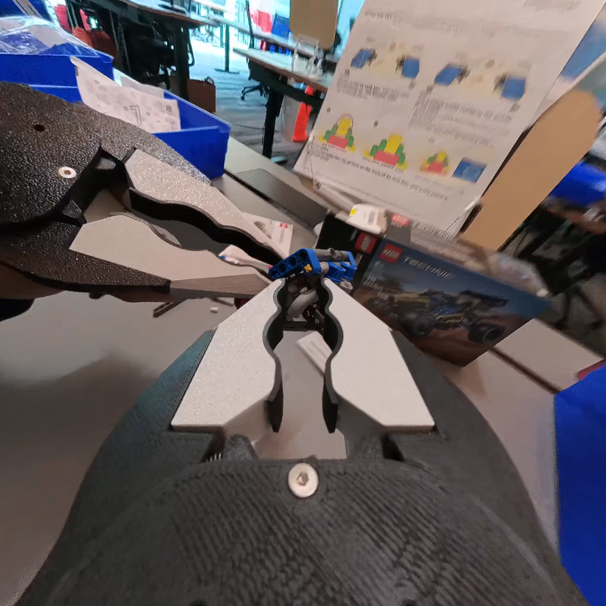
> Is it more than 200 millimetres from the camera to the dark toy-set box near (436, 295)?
Yes.
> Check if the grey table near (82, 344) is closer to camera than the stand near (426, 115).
Yes.
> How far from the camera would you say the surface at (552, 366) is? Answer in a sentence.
The surface at (552, 366) has a depth from the camera of 417 millimetres.
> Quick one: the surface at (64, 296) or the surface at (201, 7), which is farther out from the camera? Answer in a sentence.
Of the two, the surface at (201, 7) and the surface at (64, 296), the farther is the surface at (201, 7).
